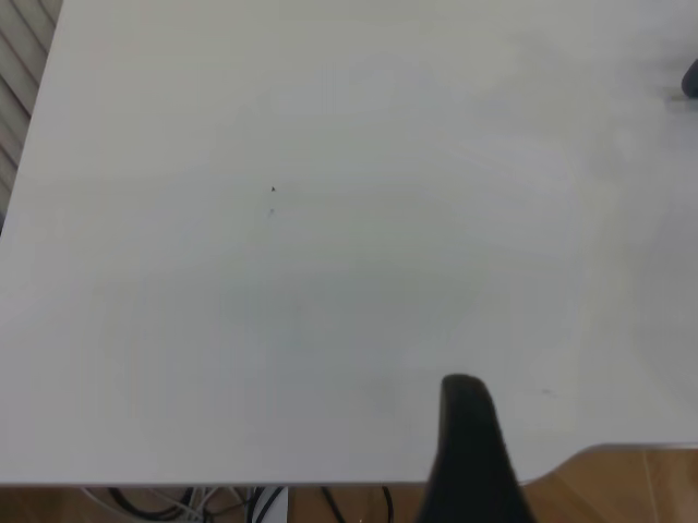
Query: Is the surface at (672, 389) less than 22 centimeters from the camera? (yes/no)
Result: no
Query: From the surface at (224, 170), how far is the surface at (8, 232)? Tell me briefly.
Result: About 18 centimeters, straight-line.
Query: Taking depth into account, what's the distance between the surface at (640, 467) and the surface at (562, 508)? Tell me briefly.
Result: Approximately 17 centimeters.
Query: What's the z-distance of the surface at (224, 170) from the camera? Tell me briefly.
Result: Looks like 55 centimeters.
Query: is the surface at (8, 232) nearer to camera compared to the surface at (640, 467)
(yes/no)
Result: yes
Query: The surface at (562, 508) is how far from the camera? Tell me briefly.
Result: Estimated at 124 centimeters.
